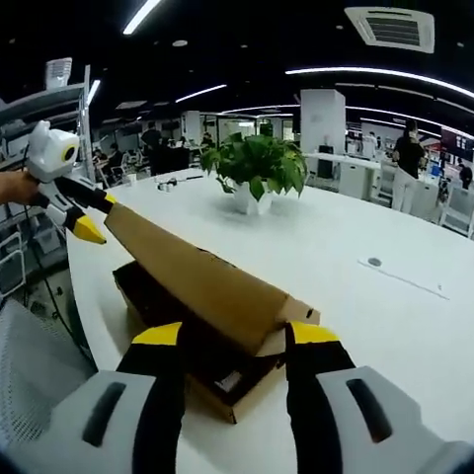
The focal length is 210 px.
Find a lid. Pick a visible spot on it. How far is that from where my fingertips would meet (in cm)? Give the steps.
Where the fingertips would meet: pixel (251, 318), depth ≈ 12.8 cm
Lid: pixel (202, 281), depth ≈ 13.0 cm
Ahead = object depth - fingertip depth = 13.0 - 12.8 = 0.2 cm
Right of the fingertips ≈ -3.1 cm
Down from the fingertips ≈ -2.4 cm
Distance = √(ahead² + right² + down²) = √(0.2² + (-3.1)² + (-2.4)²) = 3.9 cm
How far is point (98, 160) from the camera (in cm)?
447.2
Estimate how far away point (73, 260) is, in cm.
49.5
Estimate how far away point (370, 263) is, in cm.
45.1
